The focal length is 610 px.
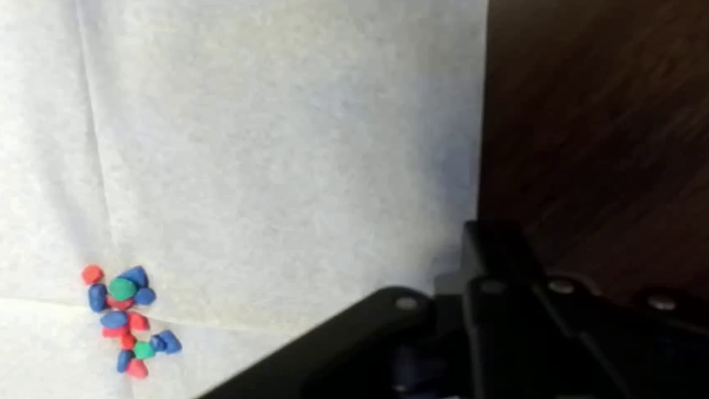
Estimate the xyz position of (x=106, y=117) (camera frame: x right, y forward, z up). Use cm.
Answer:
(-7.8, 19.4, 2.6)

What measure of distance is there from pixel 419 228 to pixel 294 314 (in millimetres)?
52

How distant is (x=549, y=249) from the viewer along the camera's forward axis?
17.5 cm

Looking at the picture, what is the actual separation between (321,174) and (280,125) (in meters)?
0.02

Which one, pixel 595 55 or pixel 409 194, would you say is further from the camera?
pixel 409 194

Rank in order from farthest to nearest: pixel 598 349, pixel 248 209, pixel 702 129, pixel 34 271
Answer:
pixel 34 271 > pixel 248 209 > pixel 702 129 > pixel 598 349

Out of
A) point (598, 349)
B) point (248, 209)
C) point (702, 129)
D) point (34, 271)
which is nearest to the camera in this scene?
point (598, 349)

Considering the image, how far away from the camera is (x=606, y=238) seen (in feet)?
0.56

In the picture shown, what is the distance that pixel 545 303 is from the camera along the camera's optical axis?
12.2cm

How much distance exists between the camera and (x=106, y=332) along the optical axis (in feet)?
0.71

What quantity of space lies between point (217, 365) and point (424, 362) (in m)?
0.11

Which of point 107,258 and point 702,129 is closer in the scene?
point 702,129

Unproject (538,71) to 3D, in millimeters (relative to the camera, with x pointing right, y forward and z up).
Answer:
(49, 161, 34)

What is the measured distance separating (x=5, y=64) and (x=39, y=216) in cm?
5.1

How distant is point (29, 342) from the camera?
22.9 centimetres

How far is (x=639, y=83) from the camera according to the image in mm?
156

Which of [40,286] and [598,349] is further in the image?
[40,286]

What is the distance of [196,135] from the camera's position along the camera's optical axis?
189mm

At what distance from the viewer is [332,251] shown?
0.624 feet

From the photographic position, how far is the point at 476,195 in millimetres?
175

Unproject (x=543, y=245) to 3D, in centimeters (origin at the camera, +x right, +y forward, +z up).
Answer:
(5.5, 17.5, -1.3)

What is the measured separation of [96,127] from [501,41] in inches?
5.01

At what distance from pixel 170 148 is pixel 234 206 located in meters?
0.03
